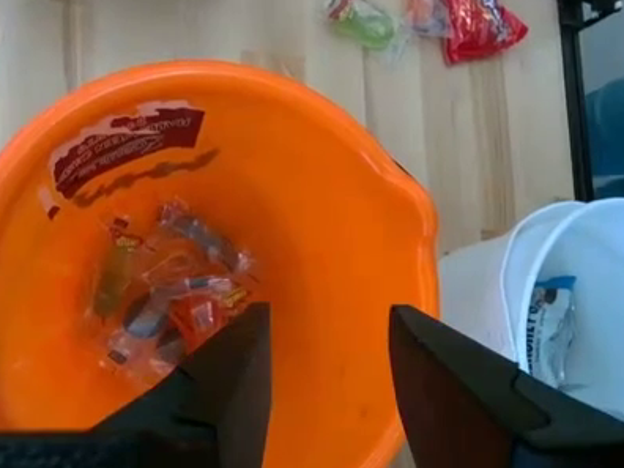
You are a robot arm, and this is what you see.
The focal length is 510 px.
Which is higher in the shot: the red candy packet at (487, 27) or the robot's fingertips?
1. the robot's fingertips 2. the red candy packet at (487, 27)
2. the red candy packet at (487, 27)
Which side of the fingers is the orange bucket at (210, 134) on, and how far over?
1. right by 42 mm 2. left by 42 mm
2. left by 42 mm
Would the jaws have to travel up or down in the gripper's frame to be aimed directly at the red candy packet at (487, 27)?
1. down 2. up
2. up
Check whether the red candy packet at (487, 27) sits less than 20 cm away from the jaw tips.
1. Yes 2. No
2. No
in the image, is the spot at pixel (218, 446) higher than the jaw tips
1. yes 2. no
2. no
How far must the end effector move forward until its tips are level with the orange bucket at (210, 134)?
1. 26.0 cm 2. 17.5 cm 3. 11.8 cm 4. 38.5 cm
3. 11.8 cm
